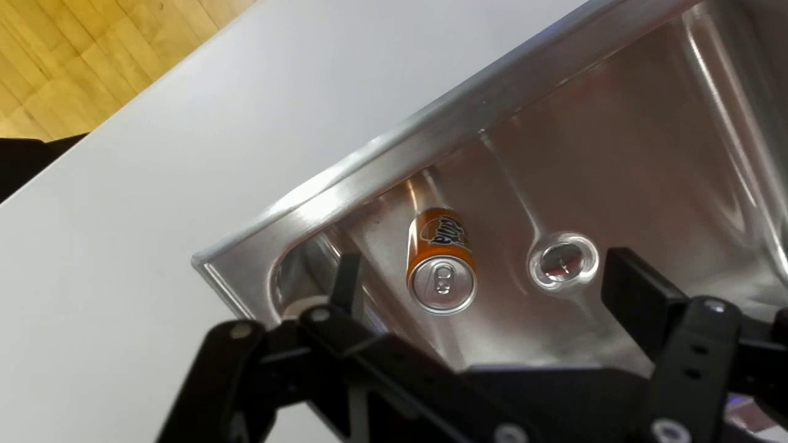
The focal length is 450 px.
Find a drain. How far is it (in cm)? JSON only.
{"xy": [564, 256], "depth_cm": 45.6}
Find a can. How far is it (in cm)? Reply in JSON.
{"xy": [441, 268], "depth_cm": 34.5}
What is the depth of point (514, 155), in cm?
41.8
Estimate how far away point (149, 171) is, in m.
0.322
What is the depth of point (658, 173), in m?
0.408
